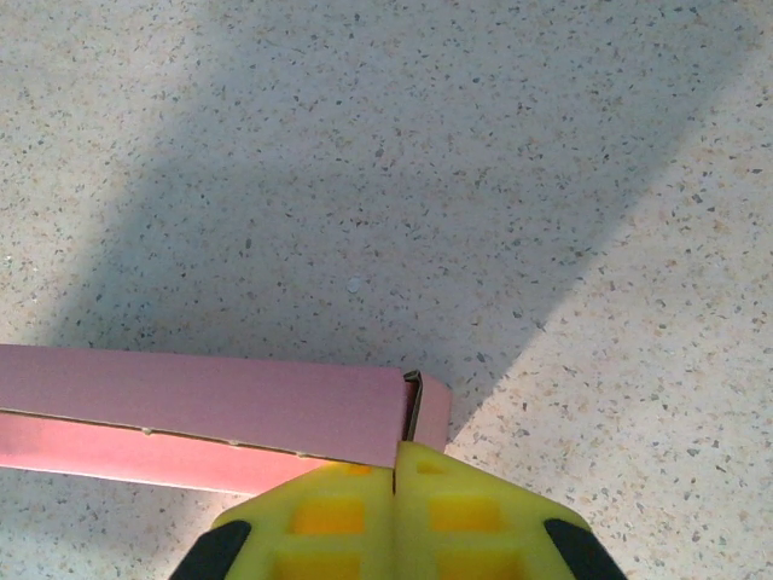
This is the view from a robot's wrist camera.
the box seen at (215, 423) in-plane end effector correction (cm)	left by 3.6 and up by 0.7
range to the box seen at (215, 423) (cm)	9.4
